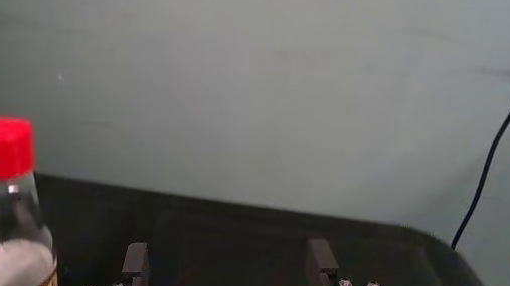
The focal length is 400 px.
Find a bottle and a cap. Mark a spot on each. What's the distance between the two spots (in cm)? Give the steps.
Bottle: at (10, 257), depth ≈ 21.2 cm
Cap: at (1, 141), depth ≈ 19.6 cm
Difference across the image ≈ 6.4 cm
Depth difference = 21.2 − 19.6 = 1.6 cm
Straight-line distance = √(difference across the image² + depth difference²) = √(6.4² + 1.6²) = 6.6 cm
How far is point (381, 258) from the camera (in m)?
0.43
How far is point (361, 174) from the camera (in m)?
0.80
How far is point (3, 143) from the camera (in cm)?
19.6
